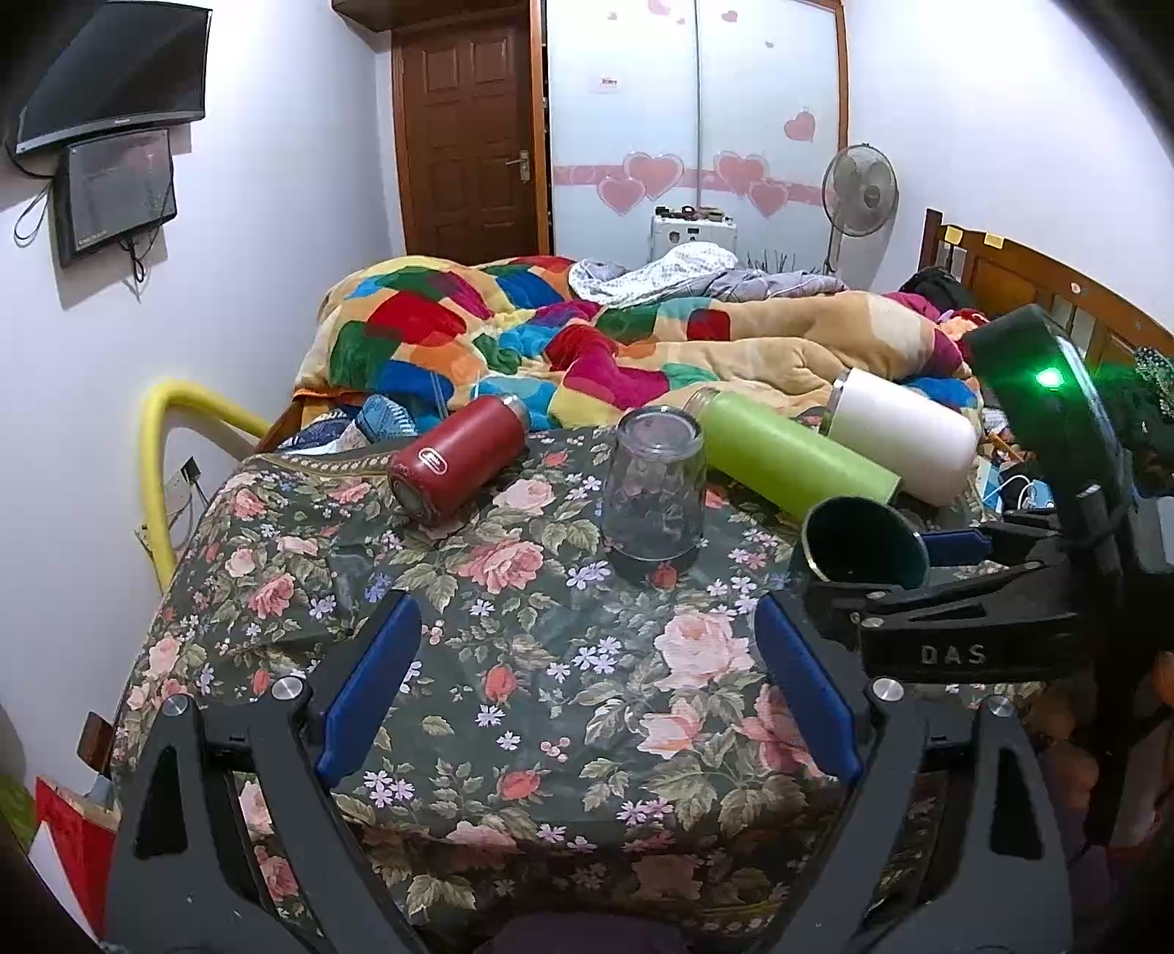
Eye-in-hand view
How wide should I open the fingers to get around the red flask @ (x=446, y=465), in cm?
5.8 centimetres
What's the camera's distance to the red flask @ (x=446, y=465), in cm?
31.1 centimetres
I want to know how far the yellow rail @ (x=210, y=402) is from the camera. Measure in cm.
95.0 centimetres
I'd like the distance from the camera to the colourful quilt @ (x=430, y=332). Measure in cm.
68.8 centimetres
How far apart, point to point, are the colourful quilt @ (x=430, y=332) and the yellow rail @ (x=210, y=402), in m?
0.872 metres
